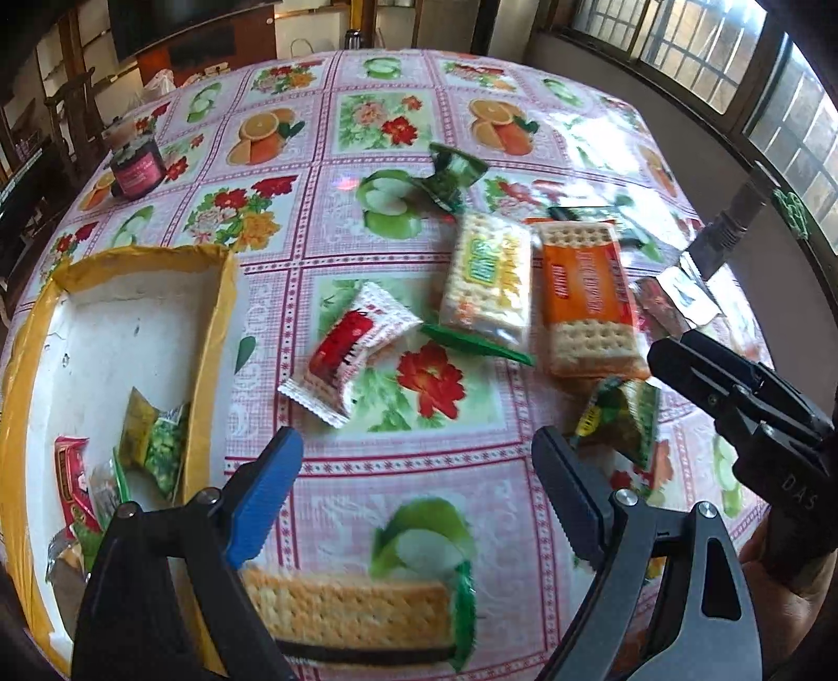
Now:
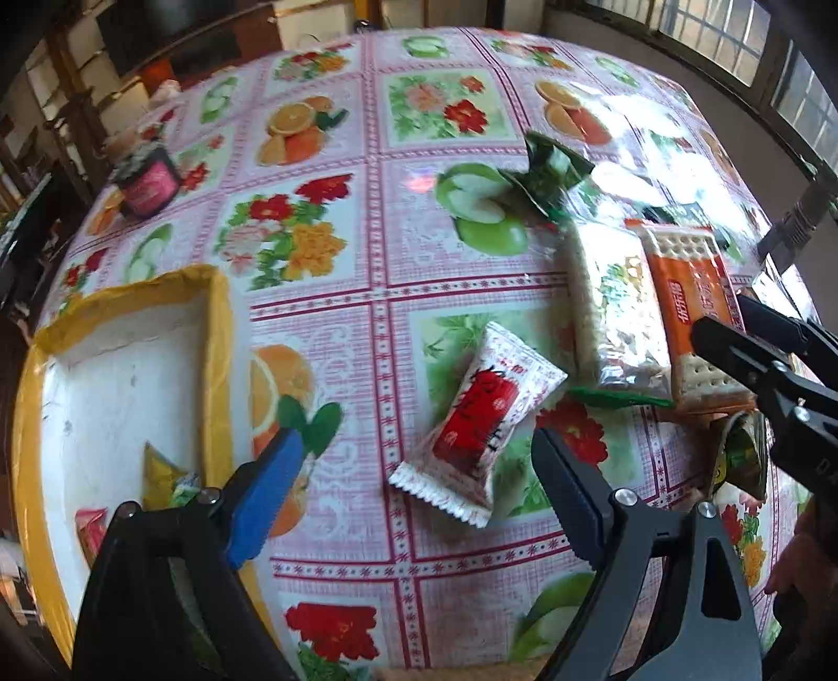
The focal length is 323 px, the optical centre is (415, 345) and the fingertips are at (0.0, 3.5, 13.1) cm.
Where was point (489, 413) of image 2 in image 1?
[349, 338]
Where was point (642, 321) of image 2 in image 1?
[507, 289]
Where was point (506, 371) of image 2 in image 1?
[368, 312]
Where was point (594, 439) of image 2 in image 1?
[452, 381]
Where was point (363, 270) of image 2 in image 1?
[289, 246]
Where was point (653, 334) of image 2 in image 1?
[517, 301]
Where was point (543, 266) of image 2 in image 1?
[430, 247]
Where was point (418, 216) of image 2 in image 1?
[337, 209]
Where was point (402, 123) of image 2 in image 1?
[345, 135]
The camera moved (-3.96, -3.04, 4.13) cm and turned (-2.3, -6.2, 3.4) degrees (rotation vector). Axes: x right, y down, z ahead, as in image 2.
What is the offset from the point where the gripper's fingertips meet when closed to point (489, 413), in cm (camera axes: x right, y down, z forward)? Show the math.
Match in image 1: (349, 338)
Lens distortion: small
With the camera's turn undone = (349, 338) rotated by (2.3, 6.2, -3.4) degrees = (384, 328)
Parallax in x = 384 − 489 = -105 px
Pixels from centre = 384 − 415 = -31 px
Depth = (focal length × move right − pixels from centre × move ahead) / parallax = (323 × (-3.96) − (-31) × 4.13) / (-105) = (-1279.08 − (-128.03)) / (-105) = -1151.05 / (-105) = 11.0 cm
Right of the camera = (x − centre x) × depth / focal length = (489 − 415) × 11.0 / 323 = 2.5 cm
Down from the camera = (y − centre y) × depth / focal length = (413 − 345) × 11.0 / 323 = 2.3 cm
From the fingertips = (right, down, depth) − fingertips = (2.5, 2.3, 11.0) − (0.0, 3.5, 13.1) = (2.5, -1.2, -2.1) cm
Would the fingertips close on that exact spot? maybe
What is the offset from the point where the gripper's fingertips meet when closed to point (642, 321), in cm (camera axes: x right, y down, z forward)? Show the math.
Match in image 1: (507, 289)
Lens distortion: too large to triangulate
Depth ≈ 12.0 cm
Right of the camera ≈ 10.3 cm
Down from the camera ≈ -1.1 cm
From the fingertips = (right, down, depth) − fingertips = (10.3, -1.1, 12.0) − (0.0, 3.5, 13.1) = (10.3, -4.6, -1.1) cm
Would the fingertips close on that exact spot? no
